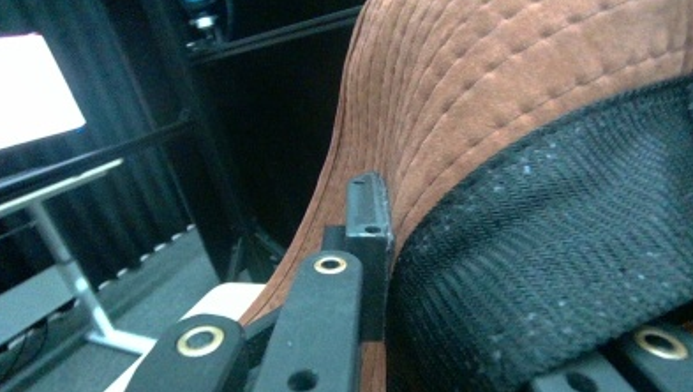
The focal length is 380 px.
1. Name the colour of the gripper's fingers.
Black
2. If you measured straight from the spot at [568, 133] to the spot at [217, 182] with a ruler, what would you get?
~1.46 meters
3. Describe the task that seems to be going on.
The gripper seems to be grasping or handling a hat by its brim.
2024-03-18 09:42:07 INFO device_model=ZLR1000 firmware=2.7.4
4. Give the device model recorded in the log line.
ZLR1000
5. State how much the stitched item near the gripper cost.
Can't tell from the photo.
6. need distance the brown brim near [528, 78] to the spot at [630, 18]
~0.02 meters
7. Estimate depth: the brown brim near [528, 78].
~0.07 meters
